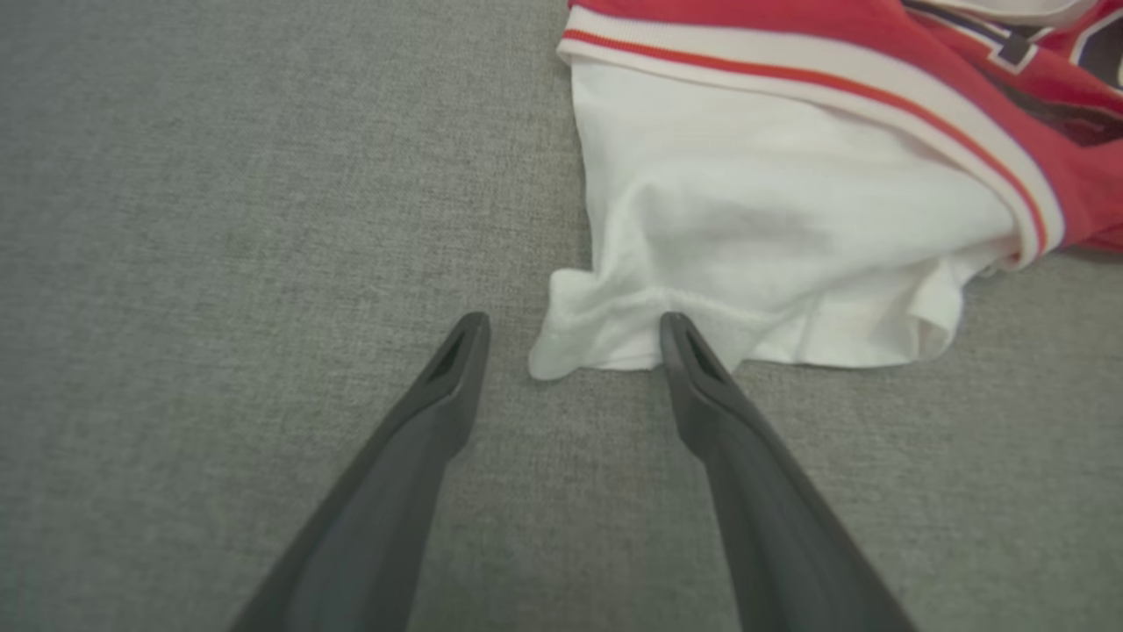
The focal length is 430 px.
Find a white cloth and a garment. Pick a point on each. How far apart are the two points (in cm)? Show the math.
White cloth: at (785, 222), depth ~ 9.6 cm
Garment: at (852, 154), depth ~ 10.5 cm
Gap in the image plane ~ 2.9 cm
Depth gap = 10.5 - 9.6 = 0.9 cm
Distance = sqrt(gap in the image plane**2 + depth gap**2) = sqrt(2.9**2 + 0.9**2) = 3.0 cm
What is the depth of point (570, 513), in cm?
9.1
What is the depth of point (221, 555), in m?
0.083
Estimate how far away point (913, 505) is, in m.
0.096
